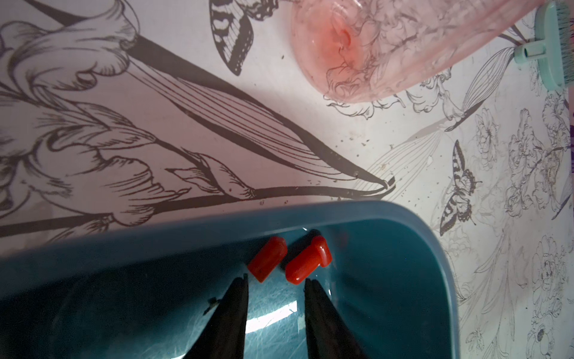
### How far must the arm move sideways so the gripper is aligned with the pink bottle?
Right 1.8 in

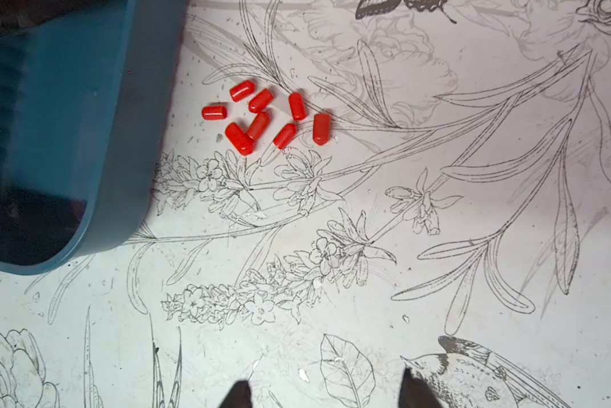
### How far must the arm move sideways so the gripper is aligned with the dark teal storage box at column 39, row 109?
Left 9.6 in

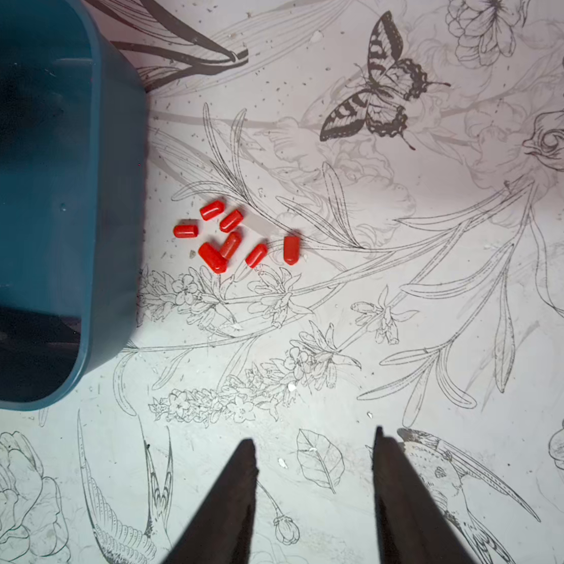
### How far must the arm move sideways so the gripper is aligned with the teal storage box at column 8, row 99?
Left 9.9 in

